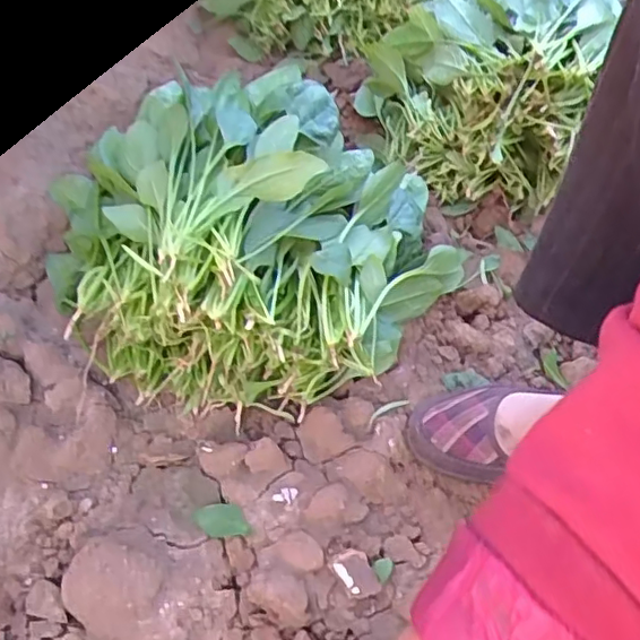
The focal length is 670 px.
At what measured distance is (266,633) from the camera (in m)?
0.49

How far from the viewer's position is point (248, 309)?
1.778ft

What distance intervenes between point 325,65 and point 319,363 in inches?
26.24

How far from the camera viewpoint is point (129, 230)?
577 millimetres

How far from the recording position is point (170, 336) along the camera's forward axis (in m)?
0.56

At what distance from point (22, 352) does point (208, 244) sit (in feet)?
0.70

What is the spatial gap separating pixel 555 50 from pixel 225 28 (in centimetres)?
44.2

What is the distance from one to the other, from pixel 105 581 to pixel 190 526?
3.21 inches

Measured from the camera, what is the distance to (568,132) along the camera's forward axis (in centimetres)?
78.9

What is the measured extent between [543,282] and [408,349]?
0.23 metres

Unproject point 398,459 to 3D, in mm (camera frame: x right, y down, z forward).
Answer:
(69, 122, 589)

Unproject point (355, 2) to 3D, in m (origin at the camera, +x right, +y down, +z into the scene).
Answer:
(0.056, -0.499, 1.061)

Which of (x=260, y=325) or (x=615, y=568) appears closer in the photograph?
(x=615, y=568)

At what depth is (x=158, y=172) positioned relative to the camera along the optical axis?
1.907 ft

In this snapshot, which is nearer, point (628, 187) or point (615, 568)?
point (615, 568)

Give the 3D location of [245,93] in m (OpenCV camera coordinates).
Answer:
(-0.070, -0.213, 0.635)

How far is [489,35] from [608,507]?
0.83 m

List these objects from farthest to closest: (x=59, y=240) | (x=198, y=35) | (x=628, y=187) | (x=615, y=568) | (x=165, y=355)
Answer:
1. (x=198, y=35)
2. (x=59, y=240)
3. (x=165, y=355)
4. (x=628, y=187)
5. (x=615, y=568)

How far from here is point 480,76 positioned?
0.83 m

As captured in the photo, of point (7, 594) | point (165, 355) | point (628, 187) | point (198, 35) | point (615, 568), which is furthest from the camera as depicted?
point (198, 35)

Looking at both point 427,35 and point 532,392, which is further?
point 427,35

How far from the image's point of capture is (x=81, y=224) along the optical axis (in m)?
0.64

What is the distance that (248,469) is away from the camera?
56.8 centimetres
